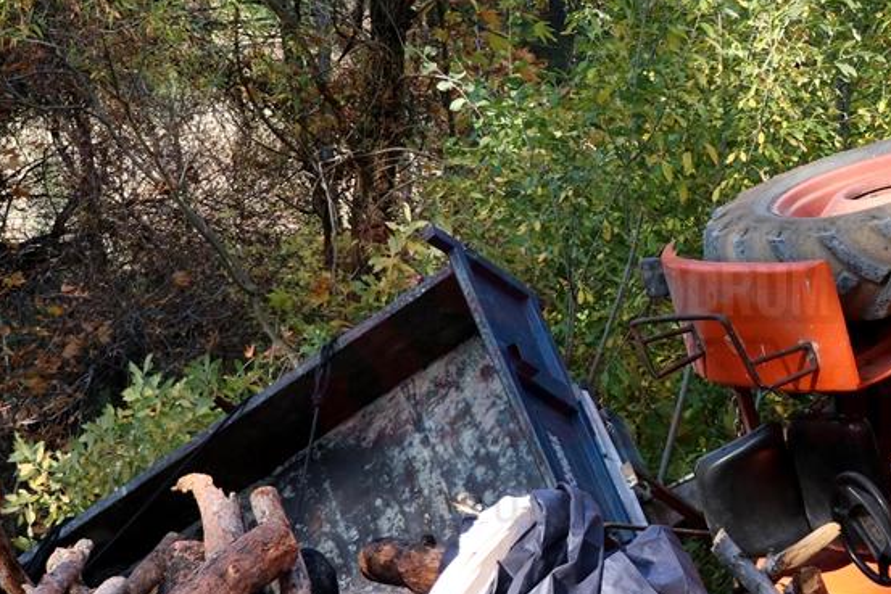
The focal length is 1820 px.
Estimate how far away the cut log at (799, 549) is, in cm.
620.7
